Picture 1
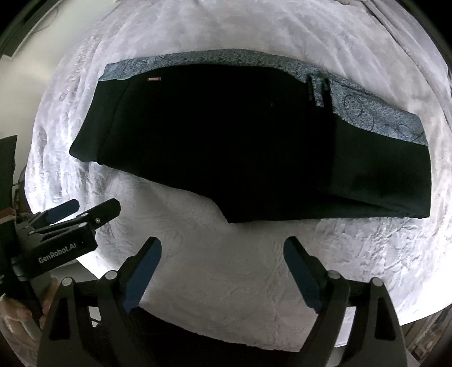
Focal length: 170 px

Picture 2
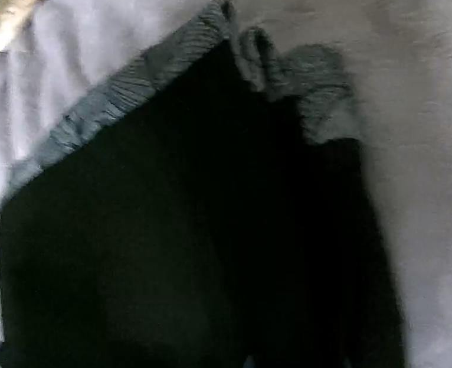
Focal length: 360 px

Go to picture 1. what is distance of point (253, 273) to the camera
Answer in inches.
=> 7.2
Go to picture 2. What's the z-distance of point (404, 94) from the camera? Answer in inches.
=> 6.4
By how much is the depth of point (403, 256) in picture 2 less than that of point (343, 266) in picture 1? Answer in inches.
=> 0.9
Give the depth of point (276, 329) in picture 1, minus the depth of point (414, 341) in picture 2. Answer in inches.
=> 1.4
